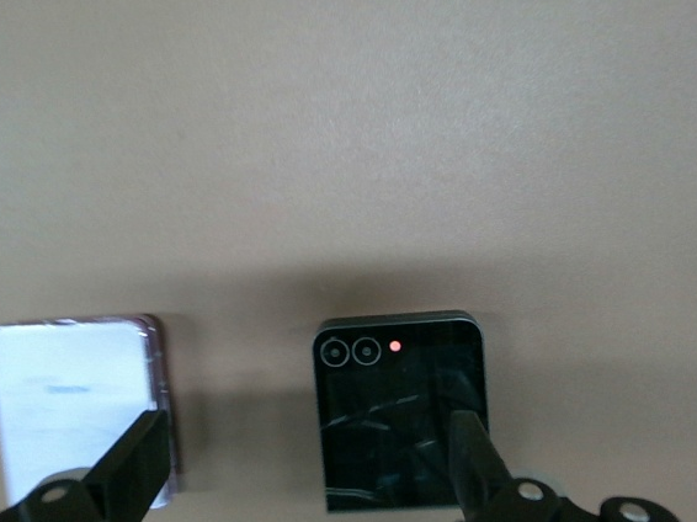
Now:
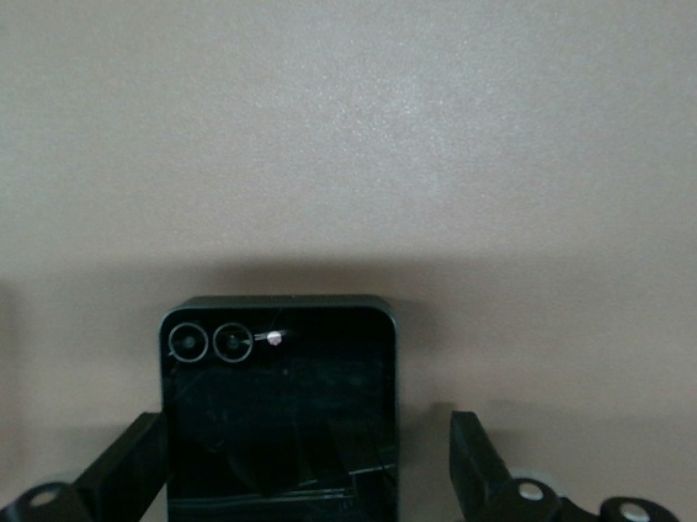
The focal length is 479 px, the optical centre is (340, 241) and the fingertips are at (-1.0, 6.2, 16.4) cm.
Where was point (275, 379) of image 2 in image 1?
[397, 376]
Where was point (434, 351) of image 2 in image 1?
[499, 334]
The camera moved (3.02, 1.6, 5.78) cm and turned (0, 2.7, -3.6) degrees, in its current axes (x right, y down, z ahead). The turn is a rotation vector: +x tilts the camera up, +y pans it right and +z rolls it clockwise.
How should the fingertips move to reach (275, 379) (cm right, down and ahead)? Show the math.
In image 1: (397, 376)
Lens distortion: small
Corrected for the turn = (397, 376) rotated by (0, -2.7, 3.6) degrees = (366, 378)
Parallax in x = 366 - 275 = 91 px
Pixels from centre = 366 - 340 = 26 px
Depth = (focal length × move right - pixels from centre × move ahead) / parallax = (479 × 3.02 - 26 × 5.78) / 91 = (1446.58 - 150.28) / 91 = 1296.3 / 91 = 14.2 cm
Right of the camera = (x - centre x) × depth / focal length = (275 - 340) × 14.2 / 479 = -1.9 cm
Down from the camera = (y - centre y) × depth / focal length = (379 - 241) × 14.2 / 479 = 4.1 cm
From the fingertips = (right, down, depth) - fingertips = (-1.9, 4.1, 14.2) - (-1.0, 6.2, 16.4) = (-0.9, -2.1, -2.2) cm
Between the fingers? no
